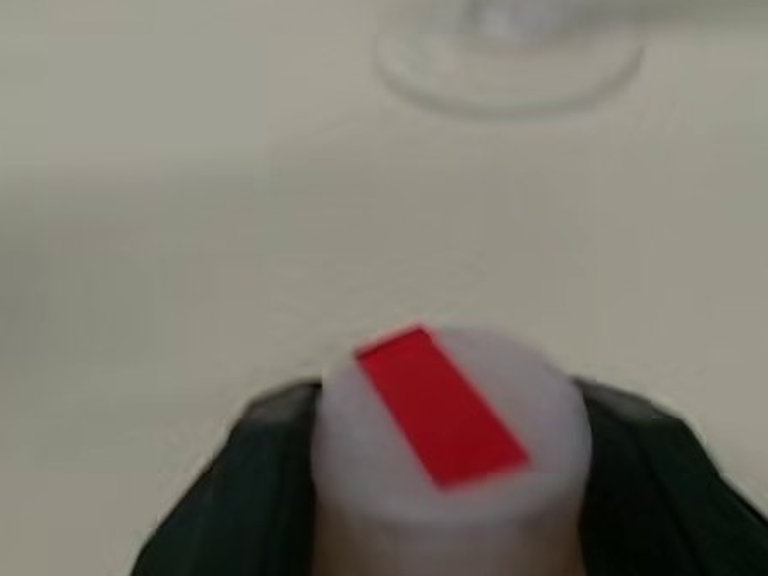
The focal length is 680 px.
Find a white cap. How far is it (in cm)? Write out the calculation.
Position in the image: (450, 472)
Endpoints: (312, 458), (585, 481)
Apparent size = √((585 - 312)² + (481 - 458)²) = 274 px
True size ≈ 3.2 cm
Depth = focal length · true size / apparent size = 680 · 3.2 / 274 = 7.9 cm
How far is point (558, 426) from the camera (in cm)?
8.0
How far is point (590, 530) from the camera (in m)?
0.077
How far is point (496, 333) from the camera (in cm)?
9.3
